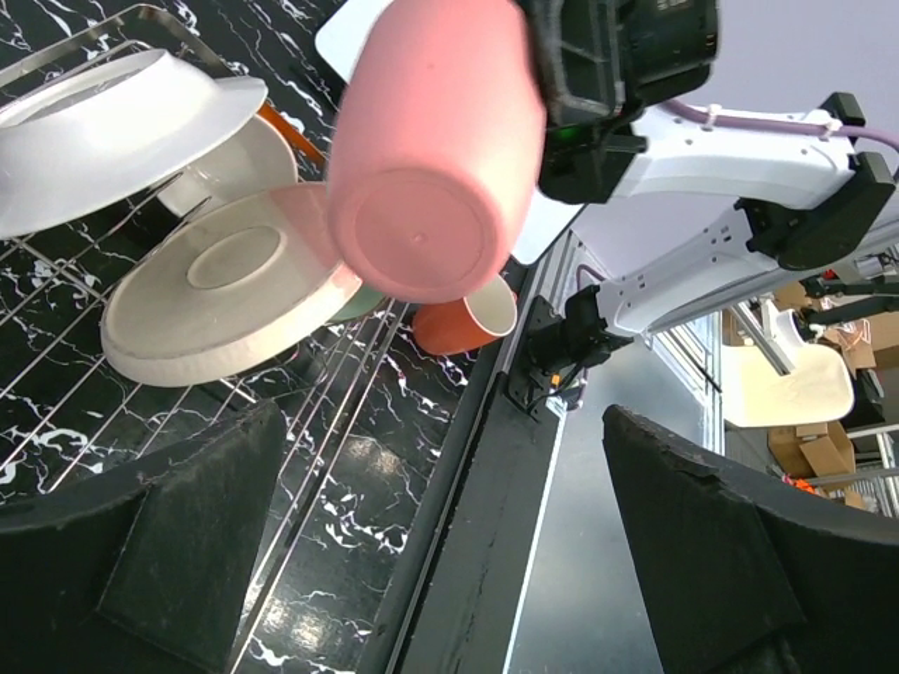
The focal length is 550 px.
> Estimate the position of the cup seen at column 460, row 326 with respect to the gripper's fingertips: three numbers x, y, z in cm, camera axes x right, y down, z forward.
(1.1, -3.6, 43.3)
